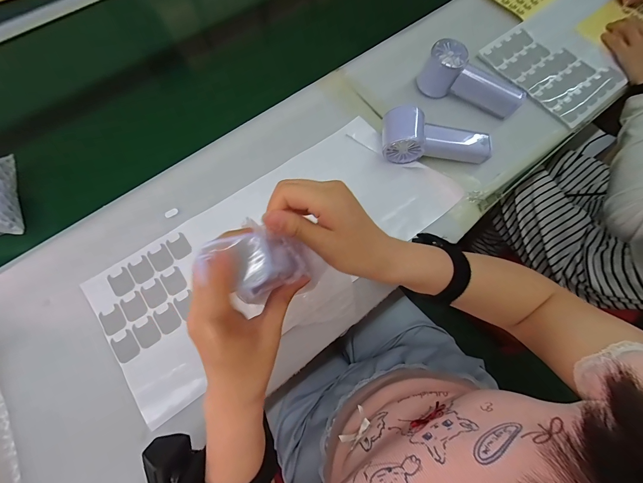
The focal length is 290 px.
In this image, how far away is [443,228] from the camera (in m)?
0.393

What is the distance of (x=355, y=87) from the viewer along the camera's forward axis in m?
0.469

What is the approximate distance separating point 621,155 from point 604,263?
0.672 feet

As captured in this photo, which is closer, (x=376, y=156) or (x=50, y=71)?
(x=376, y=156)

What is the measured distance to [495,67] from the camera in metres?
0.489

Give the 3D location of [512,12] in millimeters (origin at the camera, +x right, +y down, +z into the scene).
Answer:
(344, -411, 521)

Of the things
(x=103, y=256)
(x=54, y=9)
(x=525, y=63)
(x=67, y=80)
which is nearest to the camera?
(x=103, y=256)

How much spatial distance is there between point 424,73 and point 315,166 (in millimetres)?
228

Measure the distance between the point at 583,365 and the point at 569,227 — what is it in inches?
19.76

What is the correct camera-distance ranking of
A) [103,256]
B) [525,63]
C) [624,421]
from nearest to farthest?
[624,421], [103,256], [525,63]

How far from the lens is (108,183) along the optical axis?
0.483 metres

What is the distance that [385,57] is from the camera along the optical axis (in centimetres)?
55.8

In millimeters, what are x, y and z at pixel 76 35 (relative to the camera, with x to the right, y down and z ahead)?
(-497, -418, 589)

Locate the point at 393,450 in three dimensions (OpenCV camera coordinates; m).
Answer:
(0.057, 0.165, 0.229)

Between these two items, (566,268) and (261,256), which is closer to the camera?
(261,256)

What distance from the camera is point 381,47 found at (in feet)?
1.805

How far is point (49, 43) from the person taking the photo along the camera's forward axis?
56.5cm

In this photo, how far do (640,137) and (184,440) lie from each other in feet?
2.420

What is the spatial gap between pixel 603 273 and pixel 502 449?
0.563 m

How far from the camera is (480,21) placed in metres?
0.513

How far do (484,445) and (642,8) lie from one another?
0.824 meters

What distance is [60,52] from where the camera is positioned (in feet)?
1.912
